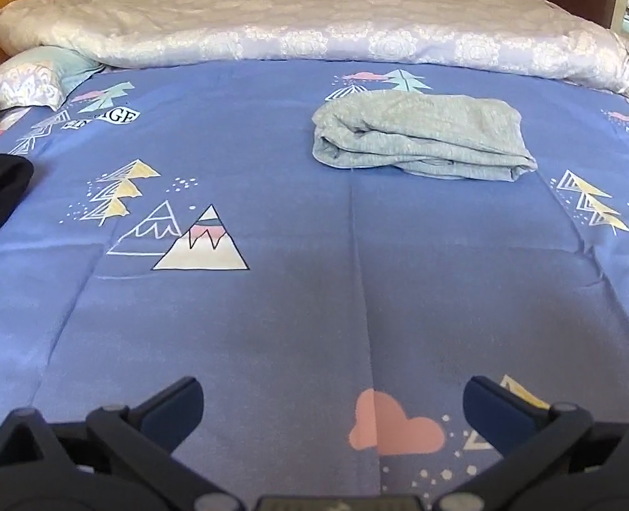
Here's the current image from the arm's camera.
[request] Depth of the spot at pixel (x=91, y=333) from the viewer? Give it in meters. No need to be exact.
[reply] approx. 0.31 meters
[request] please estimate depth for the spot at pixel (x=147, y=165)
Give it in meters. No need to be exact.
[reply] approx. 0.53 meters
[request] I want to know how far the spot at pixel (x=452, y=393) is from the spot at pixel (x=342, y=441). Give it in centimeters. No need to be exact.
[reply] approx. 9 centimeters
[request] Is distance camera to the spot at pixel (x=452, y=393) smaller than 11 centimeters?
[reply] no
